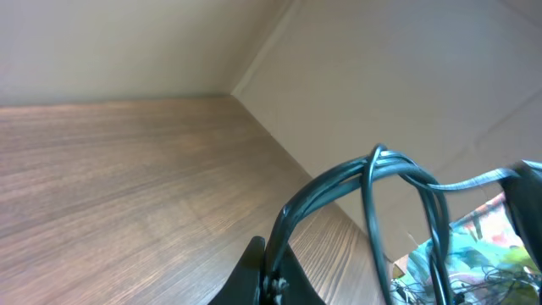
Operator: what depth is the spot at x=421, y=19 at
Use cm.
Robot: About 70.6 cm.
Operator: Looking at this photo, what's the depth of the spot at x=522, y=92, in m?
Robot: Somewhere near 0.637 m.
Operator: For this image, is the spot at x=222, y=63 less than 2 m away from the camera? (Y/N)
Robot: Y
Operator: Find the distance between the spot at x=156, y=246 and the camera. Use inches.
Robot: Maybe 17.6 in.
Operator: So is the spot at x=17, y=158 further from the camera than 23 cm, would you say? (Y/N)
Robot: Y
